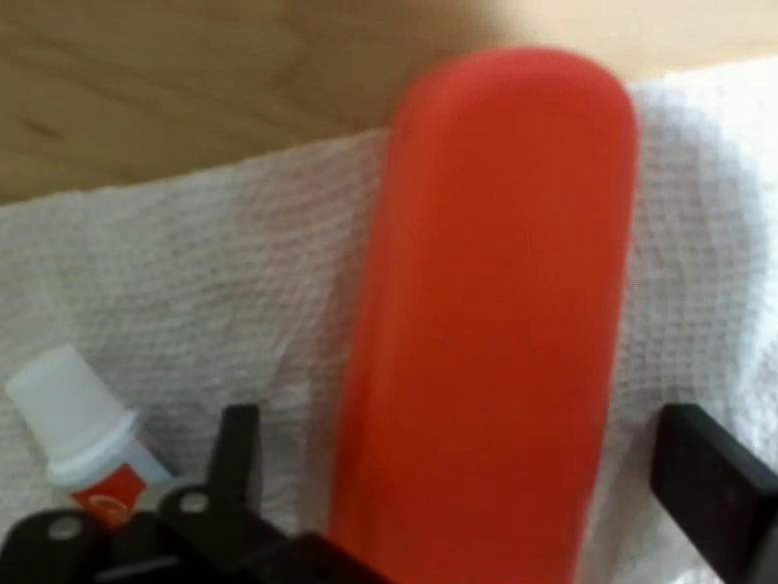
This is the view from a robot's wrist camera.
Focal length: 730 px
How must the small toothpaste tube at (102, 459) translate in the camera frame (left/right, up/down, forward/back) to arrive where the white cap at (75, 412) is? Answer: Left 0.3 inches, then up 0.4 inches, then forward 0.1 inches.
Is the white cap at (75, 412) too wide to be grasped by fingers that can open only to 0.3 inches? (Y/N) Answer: Y.
